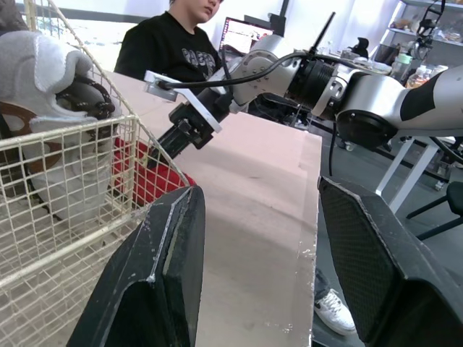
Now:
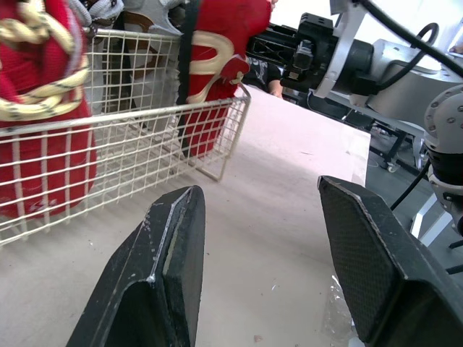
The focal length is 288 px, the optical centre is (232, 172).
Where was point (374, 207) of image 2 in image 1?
on the gripper
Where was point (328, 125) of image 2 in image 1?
[277, 138]
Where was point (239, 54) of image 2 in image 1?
moved
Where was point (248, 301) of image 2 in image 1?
out of view
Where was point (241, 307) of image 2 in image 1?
out of view
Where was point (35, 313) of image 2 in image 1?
out of view
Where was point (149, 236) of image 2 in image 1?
on the gripper
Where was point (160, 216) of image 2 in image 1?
on the gripper
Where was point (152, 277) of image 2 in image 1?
on the gripper
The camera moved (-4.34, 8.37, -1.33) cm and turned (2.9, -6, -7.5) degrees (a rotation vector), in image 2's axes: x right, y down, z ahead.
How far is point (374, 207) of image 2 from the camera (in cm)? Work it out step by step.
Match in image 1: it moves with the camera, so can't triangulate
Depth by eye: about 7.0 cm
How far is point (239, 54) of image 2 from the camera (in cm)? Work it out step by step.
Match in image 1: it moved, so can't triangulate
Depth by eye: about 24.3 cm
